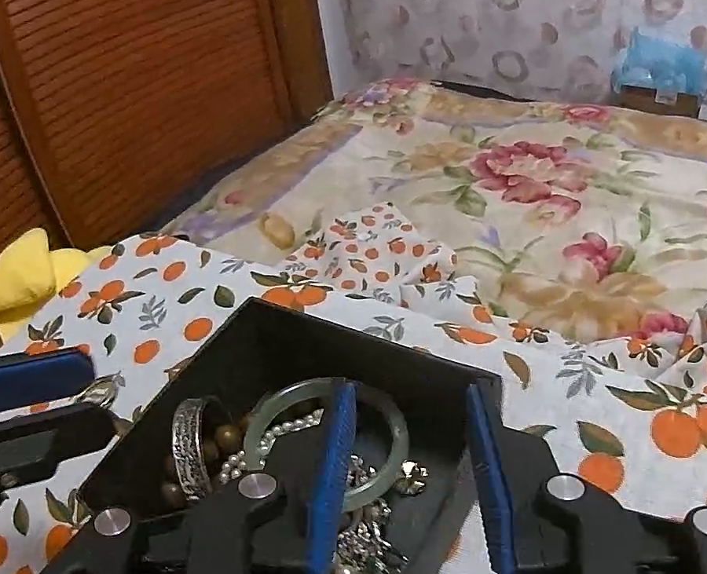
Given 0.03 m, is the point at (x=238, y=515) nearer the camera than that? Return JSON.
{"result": false}
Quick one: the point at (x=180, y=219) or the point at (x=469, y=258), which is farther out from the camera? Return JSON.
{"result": "point at (x=180, y=219)"}
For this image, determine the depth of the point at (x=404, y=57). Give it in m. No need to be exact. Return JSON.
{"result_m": 2.01}
